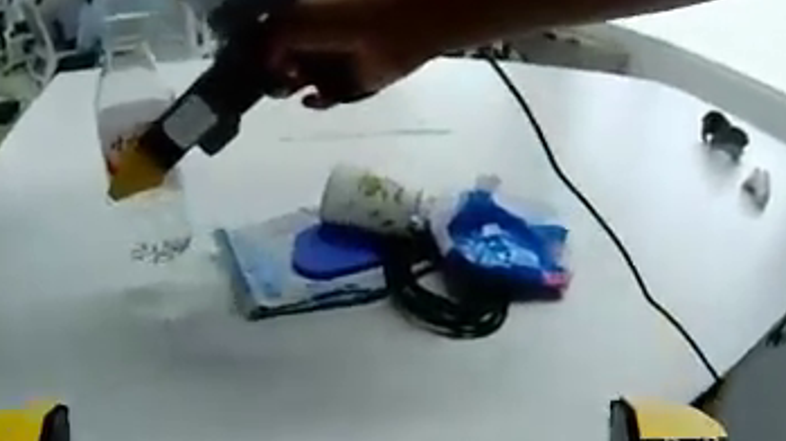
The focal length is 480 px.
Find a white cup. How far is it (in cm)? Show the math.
Pixel: (359, 199)
Edges: (325, 191), (424, 213)
Size in the image = √((424 - 325)² + (213 - 191)²) = 101 px
Real size ≈ 9.2 cm
Depth = focal length × real size / size in the image = 480 × 9.2 / 101 = 43.7 cm
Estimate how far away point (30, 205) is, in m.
0.481
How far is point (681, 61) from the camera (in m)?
2.021
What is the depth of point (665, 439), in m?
0.075
